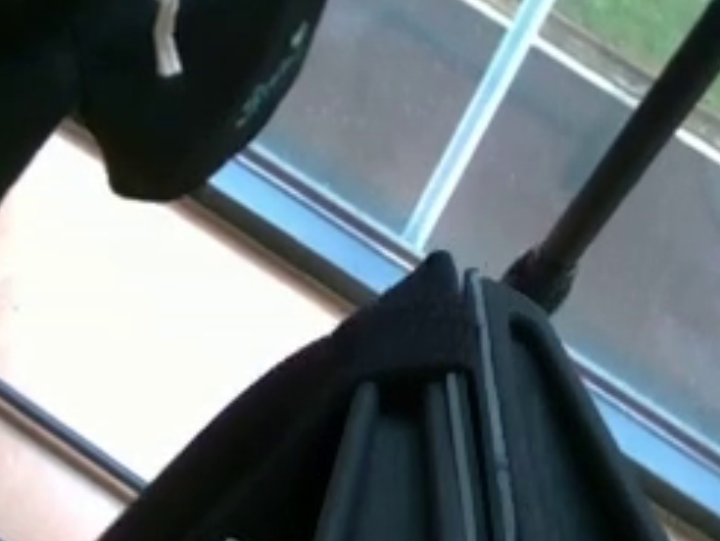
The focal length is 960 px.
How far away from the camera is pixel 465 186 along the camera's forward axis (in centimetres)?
139.9

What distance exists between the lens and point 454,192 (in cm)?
141.2

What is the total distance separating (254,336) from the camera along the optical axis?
50.61 inches

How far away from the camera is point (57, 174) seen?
135.5cm

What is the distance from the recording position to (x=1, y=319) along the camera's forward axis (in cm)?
120.3

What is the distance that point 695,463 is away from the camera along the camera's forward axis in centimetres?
136.5

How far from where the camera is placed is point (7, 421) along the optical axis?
1131mm

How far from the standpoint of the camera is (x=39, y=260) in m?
1.265

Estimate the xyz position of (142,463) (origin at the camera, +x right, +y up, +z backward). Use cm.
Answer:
(-26.7, -23.7, -115.0)

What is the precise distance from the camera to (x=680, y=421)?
1.400 meters

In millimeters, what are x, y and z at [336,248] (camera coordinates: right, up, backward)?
(-36, 28, -1377)
